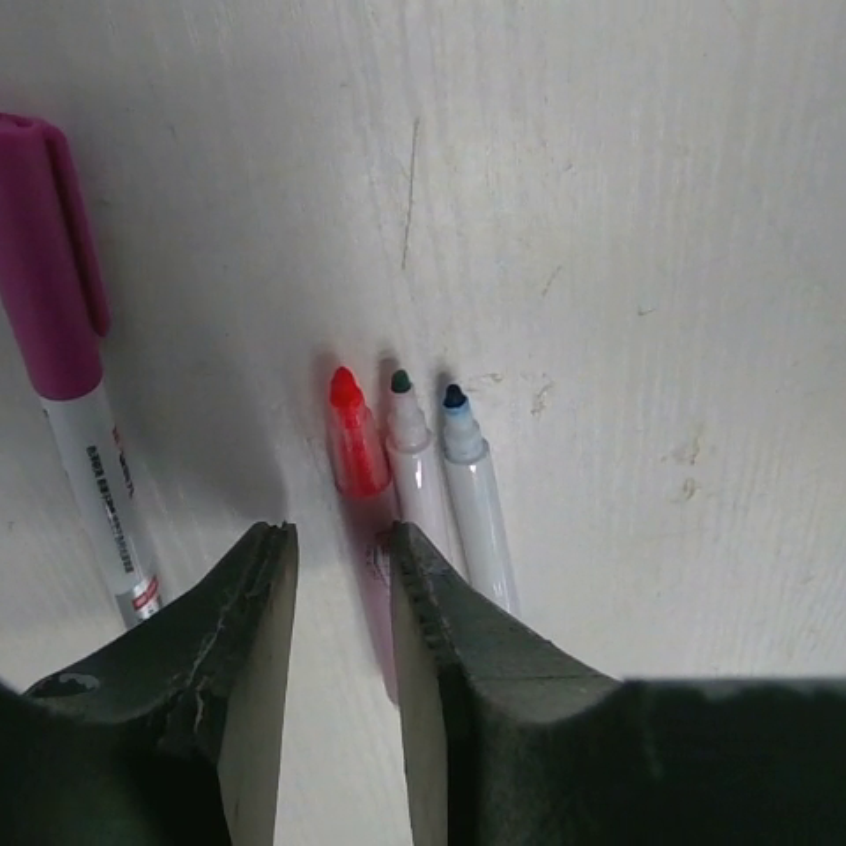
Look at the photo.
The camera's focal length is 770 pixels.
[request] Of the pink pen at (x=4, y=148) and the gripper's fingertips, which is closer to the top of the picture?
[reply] The pink pen at (x=4, y=148)
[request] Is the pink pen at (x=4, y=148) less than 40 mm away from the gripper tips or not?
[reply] Nope
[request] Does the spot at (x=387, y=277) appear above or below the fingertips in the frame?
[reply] Above
